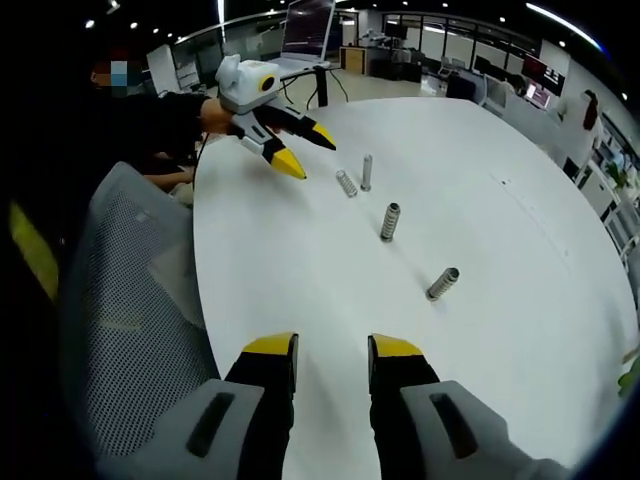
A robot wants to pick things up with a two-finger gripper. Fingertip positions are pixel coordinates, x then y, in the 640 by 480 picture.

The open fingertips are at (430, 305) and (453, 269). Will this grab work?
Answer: Yes

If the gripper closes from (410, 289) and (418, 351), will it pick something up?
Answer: No

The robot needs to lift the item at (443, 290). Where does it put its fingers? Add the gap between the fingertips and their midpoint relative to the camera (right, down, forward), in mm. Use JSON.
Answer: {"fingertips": [[429, 260], [452, 313]], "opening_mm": 63, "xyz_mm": [116, 42, 192]}

